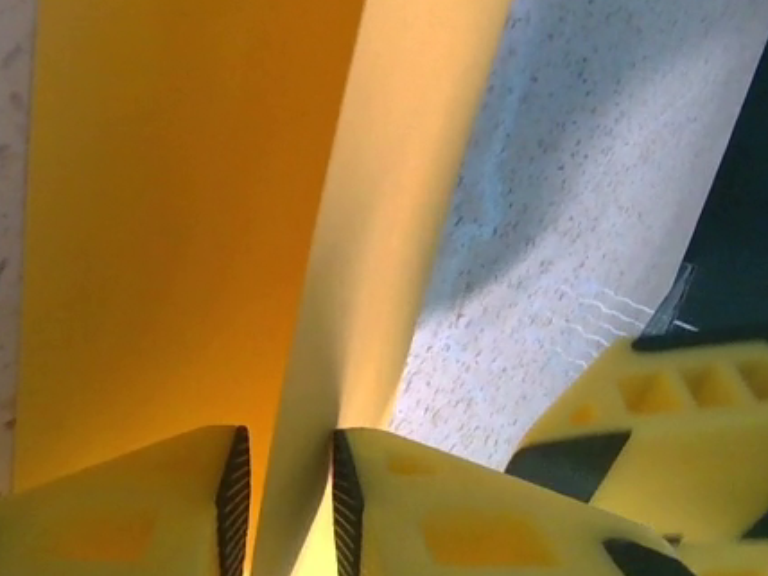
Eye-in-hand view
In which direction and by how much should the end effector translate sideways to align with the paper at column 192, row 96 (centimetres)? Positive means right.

-0.9

